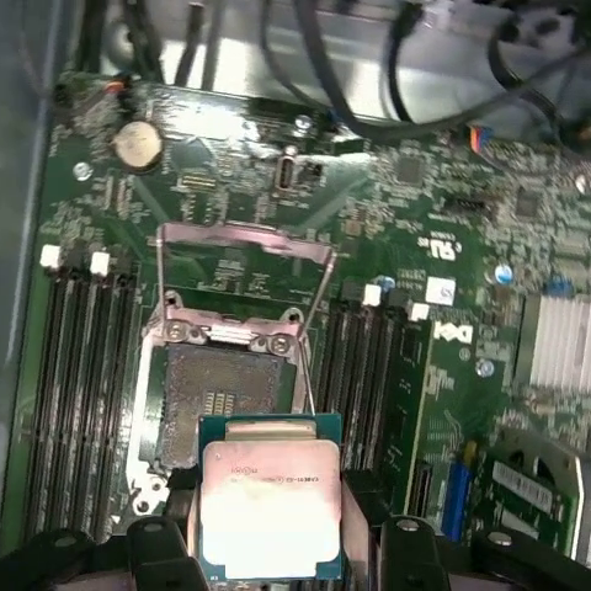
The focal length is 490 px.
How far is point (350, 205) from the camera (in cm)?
22.4
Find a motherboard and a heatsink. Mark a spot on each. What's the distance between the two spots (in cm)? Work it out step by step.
Motherboard: at (243, 257), depth ≈ 22.2 cm
Heatsink: at (574, 339), depth ≈ 22.1 cm
Gap in the image plane ≈ 15.6 cm
Depth gap = 22.2 − 22.1 = 0.1 cm
Total distance = √(gap in the image plane² + depth gap²) = √(15.6² + 0.1²) = 15.6 cm
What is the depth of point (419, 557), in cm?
9.3
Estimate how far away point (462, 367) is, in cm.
22.8
